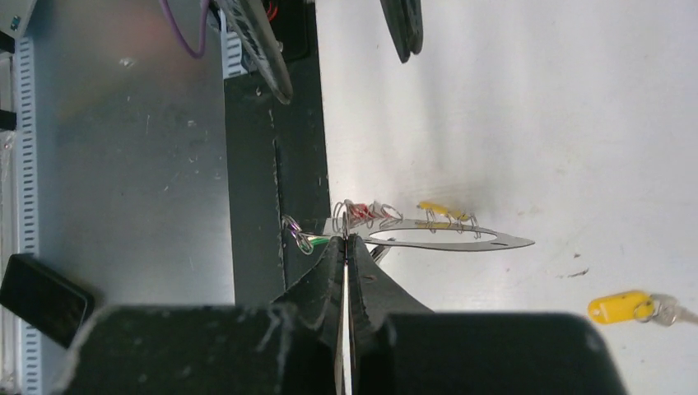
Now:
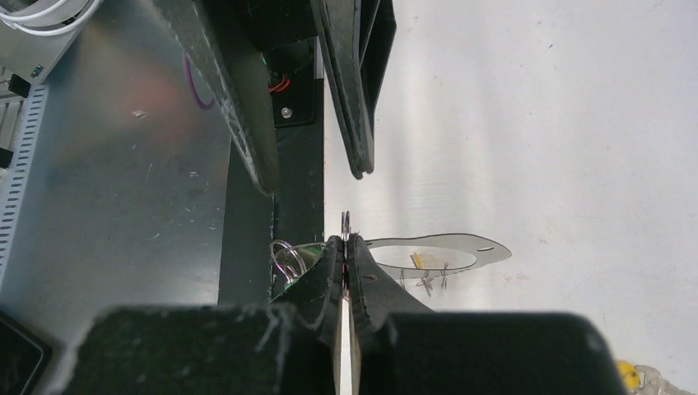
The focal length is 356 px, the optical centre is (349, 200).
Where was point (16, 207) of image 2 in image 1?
[33, 169]
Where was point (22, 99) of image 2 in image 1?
[11, 55]
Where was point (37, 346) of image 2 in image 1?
[81, 295]
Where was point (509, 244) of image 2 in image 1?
[523, 178]
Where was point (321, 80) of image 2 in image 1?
[312, 4]
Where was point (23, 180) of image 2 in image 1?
[32, 141]
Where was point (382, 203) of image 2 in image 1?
[386, 141]
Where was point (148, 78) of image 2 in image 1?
[129, 19]
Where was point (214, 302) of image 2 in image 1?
[229, 249]
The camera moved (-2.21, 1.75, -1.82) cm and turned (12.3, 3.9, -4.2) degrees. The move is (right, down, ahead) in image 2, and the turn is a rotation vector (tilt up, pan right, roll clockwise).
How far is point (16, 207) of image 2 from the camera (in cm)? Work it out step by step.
Match in image 1: (33, 169)
Lens distortion: small
Without the rotation = (33, 169) rotated by (-12.3, -3.9, 4.2) degrees = (-12, 221)
Parallax in x = -12 - 16 = -28 px
Pixels from centre = -12 - 349 = -361 px
Depth = (focal length * move right - pixels from centre * move ahead) / parallax = (356 * (-2.21) - (-361) * (-1.82)) / (-28) = (-786.76 - 657.02) / (-28) = -1443.78 / (-28) = 51.6 cm
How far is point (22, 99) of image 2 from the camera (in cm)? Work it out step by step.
Match in image 1: (11, 55)
Lens distortion: small
Without the rotation = (11, 55) rotated by (-12.3, -3.9, 4.2) degrees = (-3, 107)
Parallax in x = -3 - 22 = -25 px
Pixels from centre = -3 - 349 = -352 px
Depth = (focal length * move right - pixels from centre * move ahead) / parallax = (356 * (-2.21) - (-352) * (-1.82)) / (-25) = (-786.76 - 640.64) / (-25) = -1427.4 / (-25) = 57.1 cm
